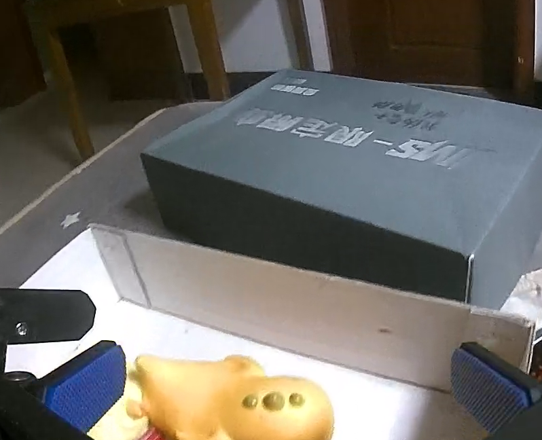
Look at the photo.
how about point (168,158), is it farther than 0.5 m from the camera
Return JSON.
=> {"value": false}
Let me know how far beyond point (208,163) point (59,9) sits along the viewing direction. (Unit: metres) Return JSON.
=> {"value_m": 1.211}
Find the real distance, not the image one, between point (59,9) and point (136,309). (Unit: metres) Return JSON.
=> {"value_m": 1.604}
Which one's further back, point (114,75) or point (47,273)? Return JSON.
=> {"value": "point (114,75)"}
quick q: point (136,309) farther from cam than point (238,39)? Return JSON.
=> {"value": false}
